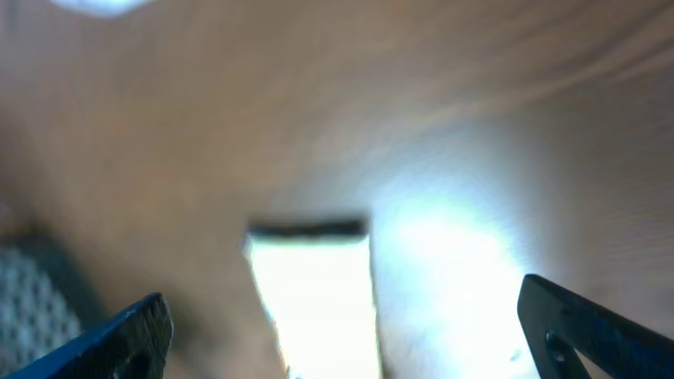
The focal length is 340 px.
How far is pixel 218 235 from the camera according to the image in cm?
39.6

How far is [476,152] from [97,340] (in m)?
0.275

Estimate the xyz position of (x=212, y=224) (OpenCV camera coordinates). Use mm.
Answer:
(-140, 42, 393)

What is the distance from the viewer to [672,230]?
0.861 feet

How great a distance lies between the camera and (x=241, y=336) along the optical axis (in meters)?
0.457

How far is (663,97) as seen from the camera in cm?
23.3

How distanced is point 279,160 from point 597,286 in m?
0.308

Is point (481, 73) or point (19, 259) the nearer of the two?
point (481, 73)

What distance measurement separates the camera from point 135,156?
1.255 feet

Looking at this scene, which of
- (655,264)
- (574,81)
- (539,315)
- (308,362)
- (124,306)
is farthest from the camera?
(124,306)

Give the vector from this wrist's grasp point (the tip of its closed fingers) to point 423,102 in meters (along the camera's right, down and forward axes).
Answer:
(0.073, -0.104, 0.182)

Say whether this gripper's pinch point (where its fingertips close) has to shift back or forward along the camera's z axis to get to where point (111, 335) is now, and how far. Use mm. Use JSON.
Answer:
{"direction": "back", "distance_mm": 23}

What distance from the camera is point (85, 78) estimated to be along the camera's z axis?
0.358 metres

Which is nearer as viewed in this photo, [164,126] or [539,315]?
[539,315]

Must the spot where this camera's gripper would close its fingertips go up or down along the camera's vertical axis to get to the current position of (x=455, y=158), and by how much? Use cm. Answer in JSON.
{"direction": "up", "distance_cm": 6.0}

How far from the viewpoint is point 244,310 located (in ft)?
1.428

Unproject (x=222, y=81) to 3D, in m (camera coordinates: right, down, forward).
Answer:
(-0.103, -0.099, 0.317)

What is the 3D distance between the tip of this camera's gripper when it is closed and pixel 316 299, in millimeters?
276

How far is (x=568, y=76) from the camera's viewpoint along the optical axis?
24.2 centimetres

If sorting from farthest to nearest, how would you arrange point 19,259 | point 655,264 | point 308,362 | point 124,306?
1. point 124,306
2. point 19,259
3. point 308,362
4. point 655,264

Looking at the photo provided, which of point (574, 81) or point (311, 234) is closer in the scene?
point (574, 81)

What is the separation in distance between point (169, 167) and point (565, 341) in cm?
38.4

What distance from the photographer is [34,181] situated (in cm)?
44.8

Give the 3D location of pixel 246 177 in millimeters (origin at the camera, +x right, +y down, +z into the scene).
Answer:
(-90, -11, 353)

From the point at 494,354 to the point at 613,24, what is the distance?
0.311 metres

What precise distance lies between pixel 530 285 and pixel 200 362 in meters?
0.543

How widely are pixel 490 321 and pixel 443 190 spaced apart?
0.151 metres
